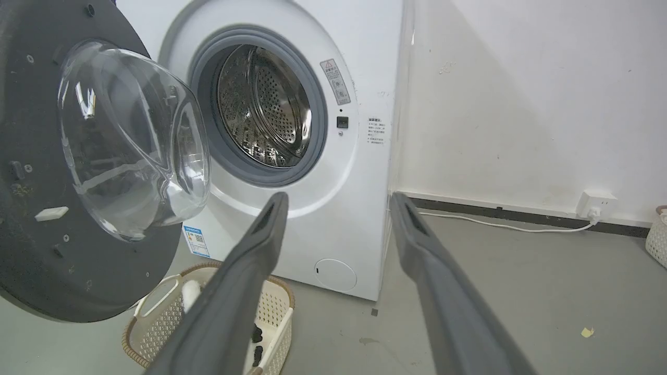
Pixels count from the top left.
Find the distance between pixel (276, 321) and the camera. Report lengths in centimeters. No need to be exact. 60 cm.
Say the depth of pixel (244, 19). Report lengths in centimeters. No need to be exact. 46 cm.
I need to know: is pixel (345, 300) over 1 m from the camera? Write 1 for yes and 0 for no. 0
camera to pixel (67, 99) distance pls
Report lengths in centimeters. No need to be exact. 27 cm.
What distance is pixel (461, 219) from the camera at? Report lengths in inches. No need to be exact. 40 in.
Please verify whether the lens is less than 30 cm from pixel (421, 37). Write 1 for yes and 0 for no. 0
